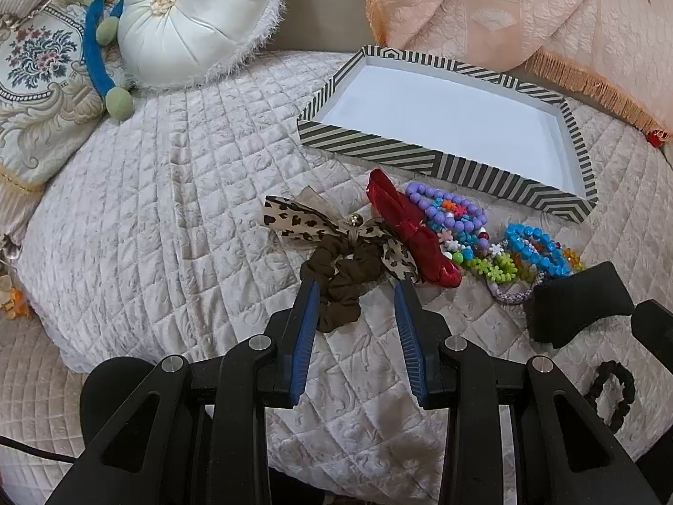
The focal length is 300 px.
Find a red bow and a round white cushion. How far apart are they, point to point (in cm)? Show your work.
Red bow: at (406, 221), depth ≈ 20.1 cm
Round white cushion: at (191, 2), depth ≈ 33.9 cm
Offset in the image plane ≈ 48.1 cm
Depth offset = 33.9 - 20.1 = 13.8 cm
Total distance = √(offset in the image plane² + depth offset²) = √(48.1² + 13.8²) = 50.0 cm
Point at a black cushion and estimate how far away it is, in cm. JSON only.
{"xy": [573, 303], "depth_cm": 16.5}
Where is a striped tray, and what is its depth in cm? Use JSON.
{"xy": [372, 145], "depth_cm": 28.1}
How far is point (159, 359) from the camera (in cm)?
19.2
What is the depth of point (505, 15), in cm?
35.1
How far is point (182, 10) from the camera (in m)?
0.34
